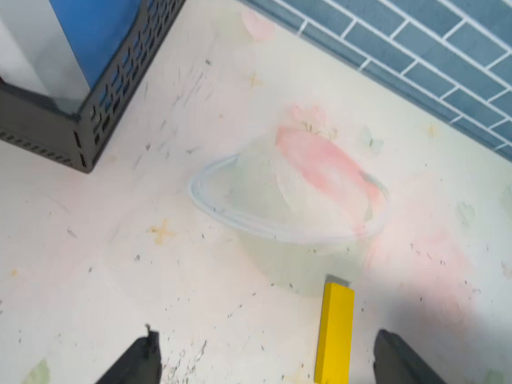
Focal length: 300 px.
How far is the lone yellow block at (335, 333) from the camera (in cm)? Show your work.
Actual size ≈ 3.4 cm
Edges: (319, 332), (351, 335)
Size in the image = sqrt((351 - 319)^2 + (335 - 332)^2) = 32 px
Distance = focal length * actual size / size in the image = 300 * 3.4 / 32 = 31.9 cm
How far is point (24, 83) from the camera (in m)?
0.209
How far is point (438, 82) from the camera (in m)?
0.512
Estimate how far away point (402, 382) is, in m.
0.074
